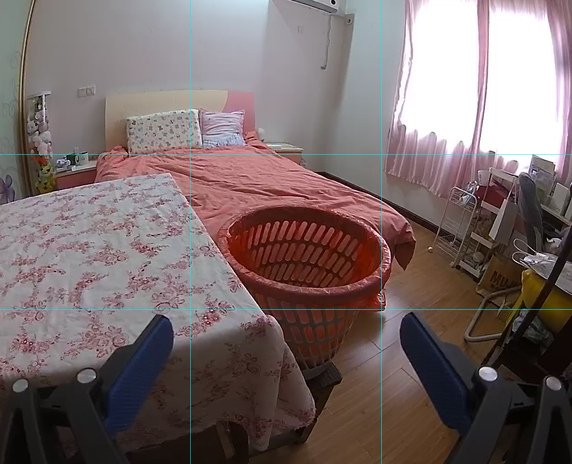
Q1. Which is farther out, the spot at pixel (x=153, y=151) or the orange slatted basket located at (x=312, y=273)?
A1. The spot at pixel (x=153, y=151).

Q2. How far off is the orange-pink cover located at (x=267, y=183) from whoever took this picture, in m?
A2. 1.58 m.

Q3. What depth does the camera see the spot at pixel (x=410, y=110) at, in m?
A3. 2.32 m.

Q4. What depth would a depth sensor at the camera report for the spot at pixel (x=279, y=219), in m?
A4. 0.55 m.

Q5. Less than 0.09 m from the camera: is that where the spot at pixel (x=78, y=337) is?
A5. No.

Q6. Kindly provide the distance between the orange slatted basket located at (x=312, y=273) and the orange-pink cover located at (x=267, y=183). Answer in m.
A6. 1.06 m.

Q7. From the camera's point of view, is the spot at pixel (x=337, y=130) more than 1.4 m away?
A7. Yes.

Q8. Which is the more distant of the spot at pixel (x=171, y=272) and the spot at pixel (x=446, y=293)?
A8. The spot at pixel (x=446, y=293).

